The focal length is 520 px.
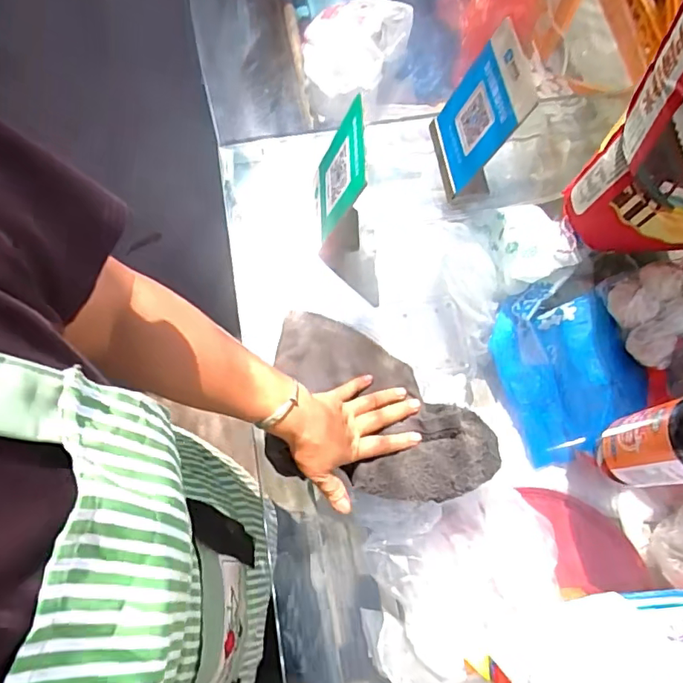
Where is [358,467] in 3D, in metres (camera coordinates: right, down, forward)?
(0.019, 0.135, 0.553)

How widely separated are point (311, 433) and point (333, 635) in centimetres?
97.9

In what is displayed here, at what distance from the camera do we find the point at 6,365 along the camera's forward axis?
0.642 ft

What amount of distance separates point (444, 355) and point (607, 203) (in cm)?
27.2

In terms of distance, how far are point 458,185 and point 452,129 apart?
0.071m

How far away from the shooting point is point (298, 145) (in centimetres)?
71.9

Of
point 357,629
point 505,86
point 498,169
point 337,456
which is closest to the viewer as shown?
point 337,456

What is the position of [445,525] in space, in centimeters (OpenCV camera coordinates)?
(12.8, 22.6, 63.1)

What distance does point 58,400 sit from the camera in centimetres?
21.3

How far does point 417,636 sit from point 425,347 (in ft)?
1.178

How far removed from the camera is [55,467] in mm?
209

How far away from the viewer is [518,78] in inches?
21.78

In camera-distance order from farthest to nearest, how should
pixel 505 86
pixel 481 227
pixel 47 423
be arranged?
pixel 481 227
pixel 505 86
pixel 47 423

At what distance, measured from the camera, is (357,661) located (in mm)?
1220

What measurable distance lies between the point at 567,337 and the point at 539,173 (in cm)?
33.6

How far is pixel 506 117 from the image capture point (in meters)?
0.570

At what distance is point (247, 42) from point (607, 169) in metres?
0.590

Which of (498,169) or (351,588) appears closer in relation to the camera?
(498,169)

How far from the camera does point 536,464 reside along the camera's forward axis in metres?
0.719

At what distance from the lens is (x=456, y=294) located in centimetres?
73.1

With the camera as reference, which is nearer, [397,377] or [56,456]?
[56,456]

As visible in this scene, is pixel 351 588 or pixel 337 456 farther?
pixel 351 588

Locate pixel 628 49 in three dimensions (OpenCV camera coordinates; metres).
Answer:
(0.524, -0.532, 0.952)
